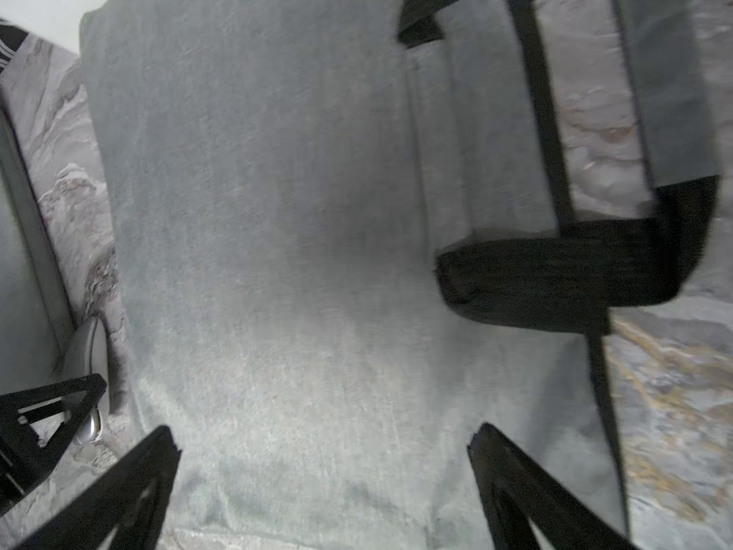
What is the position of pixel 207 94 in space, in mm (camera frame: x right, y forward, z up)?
(-101, 185, 107)

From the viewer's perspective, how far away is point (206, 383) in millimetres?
188

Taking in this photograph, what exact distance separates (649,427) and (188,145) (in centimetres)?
28.7

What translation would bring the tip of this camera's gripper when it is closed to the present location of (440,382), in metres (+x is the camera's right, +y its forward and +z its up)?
(0.044, 0.055, 0.003)

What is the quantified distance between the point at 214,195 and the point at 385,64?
0.12 m

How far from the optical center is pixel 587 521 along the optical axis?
67 mm

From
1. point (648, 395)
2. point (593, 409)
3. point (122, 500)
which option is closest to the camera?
point (122, 500)

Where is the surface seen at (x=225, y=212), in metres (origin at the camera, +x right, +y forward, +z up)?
(-0.087, 0.180, 0.036)

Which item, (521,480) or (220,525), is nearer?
(521,480)

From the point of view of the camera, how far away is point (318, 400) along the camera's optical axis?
0.536 ft

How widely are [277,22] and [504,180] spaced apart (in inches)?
5.87

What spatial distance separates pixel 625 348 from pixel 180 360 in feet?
0.82

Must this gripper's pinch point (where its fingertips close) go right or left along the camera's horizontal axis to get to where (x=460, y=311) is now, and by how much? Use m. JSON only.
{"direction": "right", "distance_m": 0.052}

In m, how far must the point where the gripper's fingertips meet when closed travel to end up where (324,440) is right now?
0.08

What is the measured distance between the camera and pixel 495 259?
0.456 feet

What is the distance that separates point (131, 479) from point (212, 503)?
0.539 feet

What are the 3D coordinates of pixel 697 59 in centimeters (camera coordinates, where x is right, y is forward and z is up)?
(14.5, 15.3, 8.9)

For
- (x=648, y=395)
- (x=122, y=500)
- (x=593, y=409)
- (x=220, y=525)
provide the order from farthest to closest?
(x=220, y=525), (x=648, y=395), (x=593, y=409), (x=122, y=500)

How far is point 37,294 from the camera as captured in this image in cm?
30.8

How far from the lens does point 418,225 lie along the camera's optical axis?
151 millimetres

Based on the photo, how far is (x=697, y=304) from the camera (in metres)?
0.15

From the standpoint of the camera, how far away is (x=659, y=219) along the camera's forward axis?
0.15 metres

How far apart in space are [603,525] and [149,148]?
276mm

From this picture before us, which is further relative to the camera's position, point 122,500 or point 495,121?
point 495,121

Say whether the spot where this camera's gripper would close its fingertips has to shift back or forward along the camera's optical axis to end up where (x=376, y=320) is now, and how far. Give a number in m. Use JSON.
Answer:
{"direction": "forward", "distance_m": 0.061}

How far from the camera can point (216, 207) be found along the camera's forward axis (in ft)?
0.60
